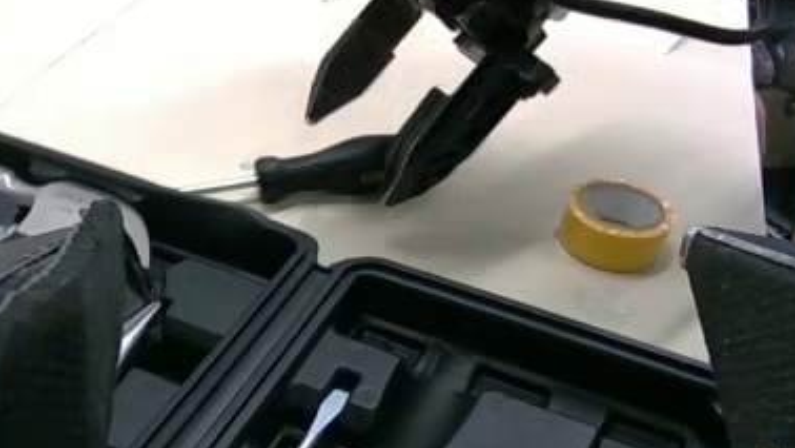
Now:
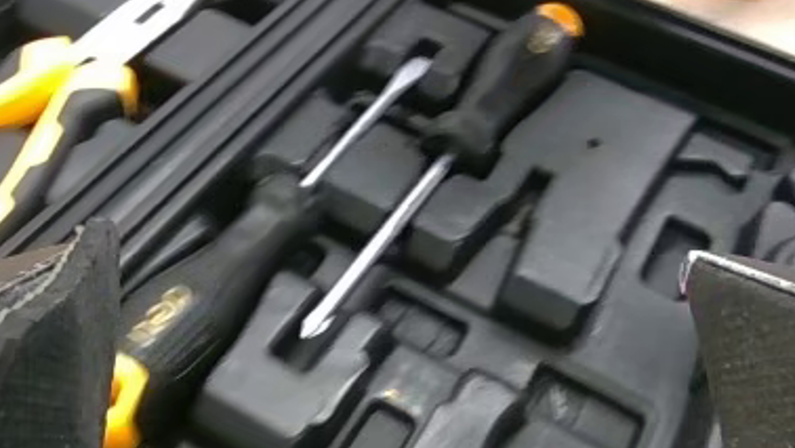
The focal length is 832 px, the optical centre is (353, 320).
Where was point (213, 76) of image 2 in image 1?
[144, 444]
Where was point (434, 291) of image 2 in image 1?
out of view
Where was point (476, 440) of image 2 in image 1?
out of view
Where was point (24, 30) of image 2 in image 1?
out of view
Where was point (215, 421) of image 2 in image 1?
out of view
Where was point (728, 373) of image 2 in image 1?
on the gripper
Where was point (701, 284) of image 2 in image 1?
on the gripper
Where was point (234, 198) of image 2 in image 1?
out of view
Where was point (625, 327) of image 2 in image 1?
out of view
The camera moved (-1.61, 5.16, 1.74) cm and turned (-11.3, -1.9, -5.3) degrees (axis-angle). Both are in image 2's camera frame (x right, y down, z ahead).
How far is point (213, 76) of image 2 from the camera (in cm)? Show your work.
Match in image 1: (144, 444)
Lens distortion: small
Corrected for the turn = (144, 444) rotated by (11.3, 1.9, 5.3) degrees = (172, 261)
Parallax in y = 261 - 76 = 185 px
Pixels from centre = 261 - 320 = -59 px
Depth = (focal length · move down - pixels from centre · move ahead) / parallax = (832 · 5.16 - (-59) · 1.74) / 185 = (4293.12 - (-102.66)) / 185 = 4395.78 / 185 = 23.8 cm
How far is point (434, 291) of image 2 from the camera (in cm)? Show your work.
Match in image 1: out of view, so can't triangulate
Depth ≈ 22.1 cm
